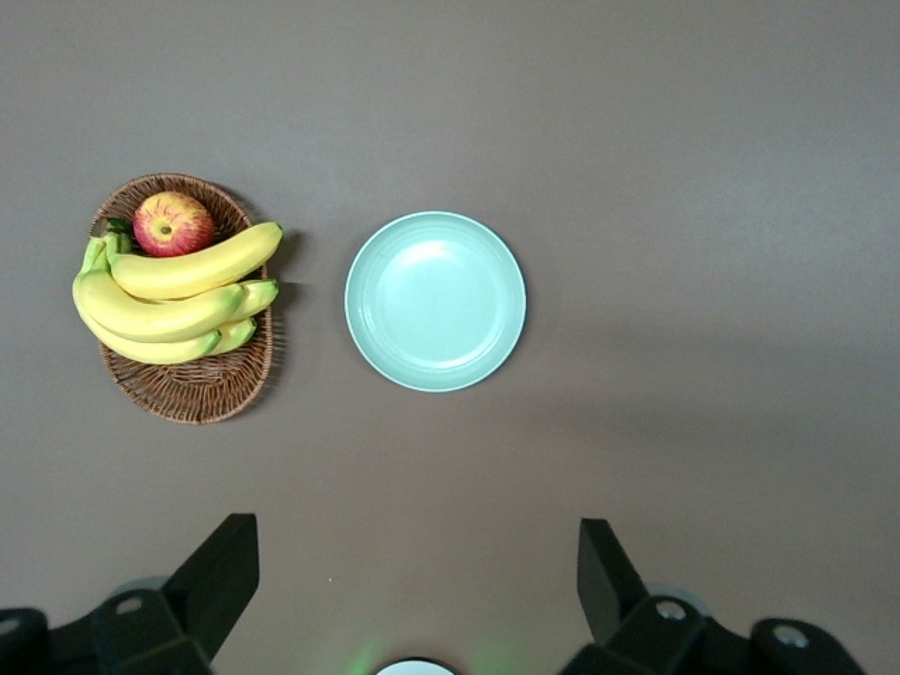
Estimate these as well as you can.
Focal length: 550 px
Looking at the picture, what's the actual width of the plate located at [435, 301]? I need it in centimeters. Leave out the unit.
20.0
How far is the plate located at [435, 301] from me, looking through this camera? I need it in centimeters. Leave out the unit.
62.0
